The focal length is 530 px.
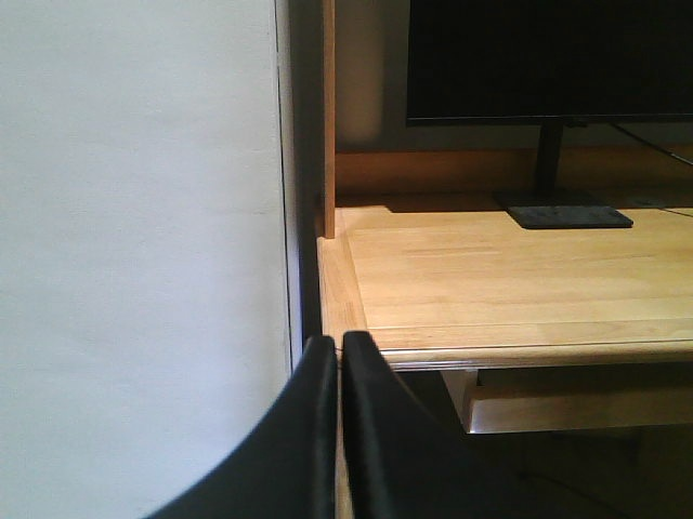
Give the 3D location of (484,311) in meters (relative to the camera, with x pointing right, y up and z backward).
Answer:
(0.164, -0.084, -0.595)

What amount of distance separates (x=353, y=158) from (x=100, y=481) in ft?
2.373

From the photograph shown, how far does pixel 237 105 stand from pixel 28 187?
0.314m

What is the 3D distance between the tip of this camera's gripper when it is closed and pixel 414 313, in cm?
48.3

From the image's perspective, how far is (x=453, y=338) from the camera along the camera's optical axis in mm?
546

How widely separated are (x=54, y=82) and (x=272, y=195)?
1.026 ft

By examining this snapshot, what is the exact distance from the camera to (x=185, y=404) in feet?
2.918

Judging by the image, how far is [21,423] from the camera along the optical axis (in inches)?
34.99

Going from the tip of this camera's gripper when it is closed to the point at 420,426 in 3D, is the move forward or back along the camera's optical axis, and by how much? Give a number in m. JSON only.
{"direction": "back", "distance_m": 0.041}

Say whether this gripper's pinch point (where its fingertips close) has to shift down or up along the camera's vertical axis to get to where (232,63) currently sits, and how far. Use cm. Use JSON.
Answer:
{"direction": "up", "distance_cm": 25.3}

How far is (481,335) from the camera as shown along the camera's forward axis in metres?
0.550

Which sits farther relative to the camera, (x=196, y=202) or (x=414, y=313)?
(x=196, y=202)

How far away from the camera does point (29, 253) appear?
2.569 ft

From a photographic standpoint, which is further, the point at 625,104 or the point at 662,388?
the point at 625,104

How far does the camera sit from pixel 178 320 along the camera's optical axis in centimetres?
83.1

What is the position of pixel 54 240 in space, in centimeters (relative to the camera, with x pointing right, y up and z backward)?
(-40.4, -0.7, -77.7)

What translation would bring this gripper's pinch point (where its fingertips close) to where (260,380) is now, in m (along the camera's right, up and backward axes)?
(-0.124, -0.207, -0.761)

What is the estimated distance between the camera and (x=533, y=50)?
79.8 centimetres

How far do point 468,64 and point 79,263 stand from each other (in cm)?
64.1

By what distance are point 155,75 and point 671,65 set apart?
2.479 feet

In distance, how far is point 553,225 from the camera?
32.57 inches

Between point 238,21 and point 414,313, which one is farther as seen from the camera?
point 238,21

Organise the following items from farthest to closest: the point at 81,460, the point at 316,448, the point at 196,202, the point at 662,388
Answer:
the point at 81,460 → the point at 196,202 → the point at 662,388 → the point at 316,448

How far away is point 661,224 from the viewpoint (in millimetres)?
842

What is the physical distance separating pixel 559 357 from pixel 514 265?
0.622ft

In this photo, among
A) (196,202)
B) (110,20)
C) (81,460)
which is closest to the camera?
(110,20)

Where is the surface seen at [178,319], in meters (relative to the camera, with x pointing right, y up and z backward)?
(-0.244, -0.130, -0.831)
